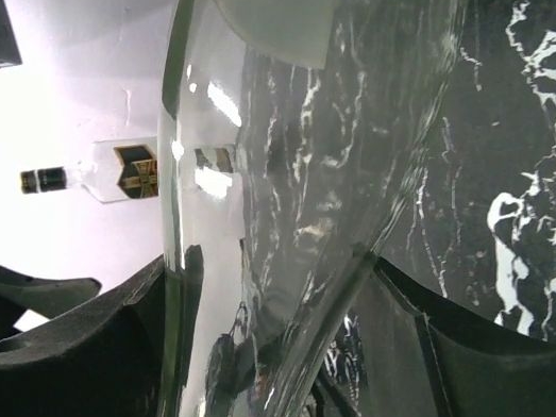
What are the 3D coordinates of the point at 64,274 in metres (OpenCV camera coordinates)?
(-0.352, 0.109, 0.757)

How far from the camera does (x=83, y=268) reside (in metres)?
0.764

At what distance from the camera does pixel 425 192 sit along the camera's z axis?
0.241 m

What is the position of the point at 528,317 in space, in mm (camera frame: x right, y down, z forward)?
(102, 44, 187)

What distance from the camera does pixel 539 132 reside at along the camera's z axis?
0.167 m

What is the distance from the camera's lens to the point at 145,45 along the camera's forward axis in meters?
0.696

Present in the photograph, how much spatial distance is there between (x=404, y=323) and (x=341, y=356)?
322 mm

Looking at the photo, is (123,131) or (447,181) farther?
(123,131)

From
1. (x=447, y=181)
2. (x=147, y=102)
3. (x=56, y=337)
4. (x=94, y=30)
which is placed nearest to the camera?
(x=56, y=337)

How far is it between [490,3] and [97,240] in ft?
2.319

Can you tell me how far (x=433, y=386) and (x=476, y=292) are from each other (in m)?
0.156

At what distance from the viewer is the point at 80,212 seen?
28.99 inches

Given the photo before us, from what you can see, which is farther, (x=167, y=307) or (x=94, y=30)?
(x=94, y=30)

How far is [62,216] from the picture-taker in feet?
2.395

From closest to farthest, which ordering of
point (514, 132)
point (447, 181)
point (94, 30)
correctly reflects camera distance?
1. point (514, 132)
2. point (447, 181)
3. point (94, 30)

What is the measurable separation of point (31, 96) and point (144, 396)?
69.3 centimetres

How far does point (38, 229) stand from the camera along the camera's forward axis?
2.375ft

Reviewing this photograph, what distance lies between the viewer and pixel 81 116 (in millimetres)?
697

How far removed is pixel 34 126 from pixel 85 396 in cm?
71.6

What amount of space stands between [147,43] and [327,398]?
1.833ft

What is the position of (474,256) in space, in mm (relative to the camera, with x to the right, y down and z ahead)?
(91, 22, 212)

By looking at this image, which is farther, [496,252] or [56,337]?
[496,252]

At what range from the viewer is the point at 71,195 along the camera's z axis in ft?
2.380
